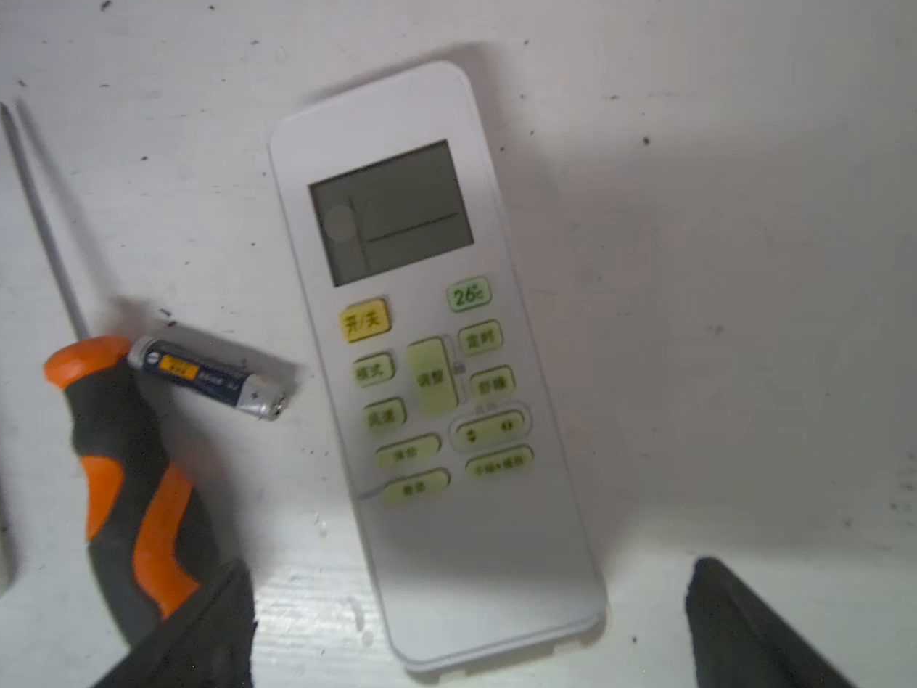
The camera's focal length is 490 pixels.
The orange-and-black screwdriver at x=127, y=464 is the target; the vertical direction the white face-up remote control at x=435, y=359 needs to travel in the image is down.
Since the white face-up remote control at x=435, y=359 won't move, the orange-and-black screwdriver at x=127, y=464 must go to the right in the image to meet it.
